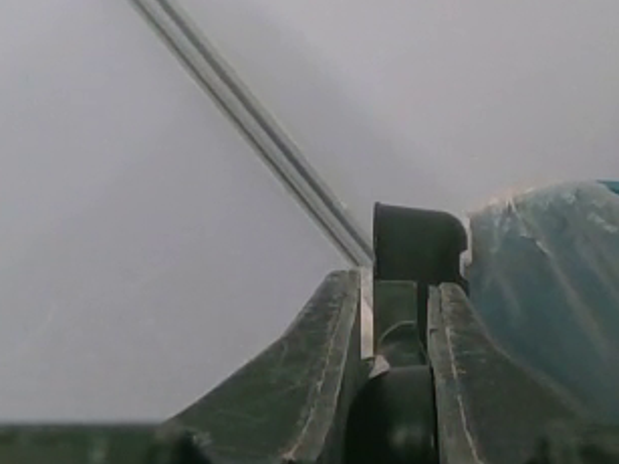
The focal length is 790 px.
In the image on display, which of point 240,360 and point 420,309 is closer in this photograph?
point 420,309

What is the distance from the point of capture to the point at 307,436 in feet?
0.253

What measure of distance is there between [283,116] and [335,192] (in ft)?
0.378

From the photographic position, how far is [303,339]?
10.9 cm

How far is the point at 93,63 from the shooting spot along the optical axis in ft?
2.619

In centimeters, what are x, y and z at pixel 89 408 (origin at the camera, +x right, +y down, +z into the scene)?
(-20.6, 16.7, 78.9)

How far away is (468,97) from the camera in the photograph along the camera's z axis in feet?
2.227

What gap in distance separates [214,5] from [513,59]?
0.323 metres

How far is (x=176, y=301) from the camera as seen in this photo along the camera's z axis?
33.14 inches

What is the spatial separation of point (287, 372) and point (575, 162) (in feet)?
2.007

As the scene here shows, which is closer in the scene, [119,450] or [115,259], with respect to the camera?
[119,450]

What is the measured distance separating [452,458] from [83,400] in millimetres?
765

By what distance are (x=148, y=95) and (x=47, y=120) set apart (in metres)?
0.105

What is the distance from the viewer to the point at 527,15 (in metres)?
0.574

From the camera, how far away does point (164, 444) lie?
0.040m

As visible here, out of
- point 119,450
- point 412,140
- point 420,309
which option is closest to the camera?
point 119,450

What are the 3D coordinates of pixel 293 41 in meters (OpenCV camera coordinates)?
(-0.014, -0.184, 0.762)

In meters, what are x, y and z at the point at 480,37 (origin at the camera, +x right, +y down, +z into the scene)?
(0.138, -0.157, 0.619)

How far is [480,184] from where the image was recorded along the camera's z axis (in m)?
0.759

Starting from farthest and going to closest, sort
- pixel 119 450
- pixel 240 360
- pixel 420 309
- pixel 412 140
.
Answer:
pixel 240 360 → pixel 412 140 → pixel 420 309 → pixel 119 450

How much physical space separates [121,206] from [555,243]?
504mm

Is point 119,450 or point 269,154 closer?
point 119,450

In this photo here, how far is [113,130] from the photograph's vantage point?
0.809 m
